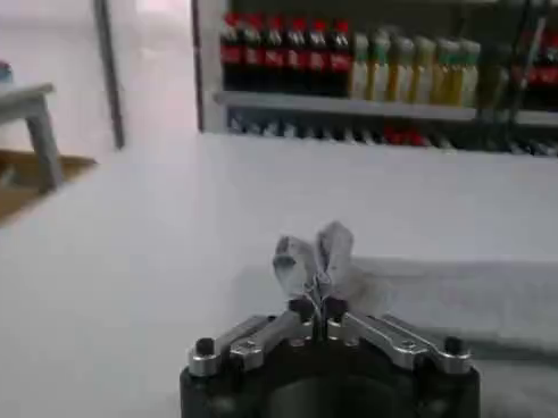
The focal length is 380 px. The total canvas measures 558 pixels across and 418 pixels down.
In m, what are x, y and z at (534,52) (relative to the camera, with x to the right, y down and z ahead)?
(0.727, -0.444, 1.033)

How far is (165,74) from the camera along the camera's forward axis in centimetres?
189.9

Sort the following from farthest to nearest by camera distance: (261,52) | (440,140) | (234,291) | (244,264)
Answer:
1. (440,140)
2. (261,52)
3. (244,264)
4. (234,291)

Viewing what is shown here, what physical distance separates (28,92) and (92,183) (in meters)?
0.661

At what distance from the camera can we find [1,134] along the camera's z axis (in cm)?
208.3

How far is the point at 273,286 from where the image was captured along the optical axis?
0.859 feet

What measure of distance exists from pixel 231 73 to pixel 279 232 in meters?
1.079

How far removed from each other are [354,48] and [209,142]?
0.866 meters

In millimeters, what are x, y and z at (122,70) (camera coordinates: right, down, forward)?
(-784, -692, 1914)

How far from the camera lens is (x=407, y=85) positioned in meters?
1.233

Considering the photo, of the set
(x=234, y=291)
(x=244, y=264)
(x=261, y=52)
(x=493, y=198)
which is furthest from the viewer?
(x=261, y=52)

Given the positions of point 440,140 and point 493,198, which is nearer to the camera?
point 493,198

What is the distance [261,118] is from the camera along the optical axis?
4.961ft

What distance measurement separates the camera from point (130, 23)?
1.817 meters

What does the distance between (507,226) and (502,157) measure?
240mm

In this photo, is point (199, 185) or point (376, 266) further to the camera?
point (199, 185)

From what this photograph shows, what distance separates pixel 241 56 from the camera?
1.241 meters

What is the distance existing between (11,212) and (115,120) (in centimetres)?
65.1

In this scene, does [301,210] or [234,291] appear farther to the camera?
[301,210]

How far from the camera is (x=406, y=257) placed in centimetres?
29.9

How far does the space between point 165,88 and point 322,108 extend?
101.9cm

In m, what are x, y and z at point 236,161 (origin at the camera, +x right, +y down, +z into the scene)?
(-0.053, -0.060, 0.485)

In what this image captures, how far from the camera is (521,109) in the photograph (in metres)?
1.222
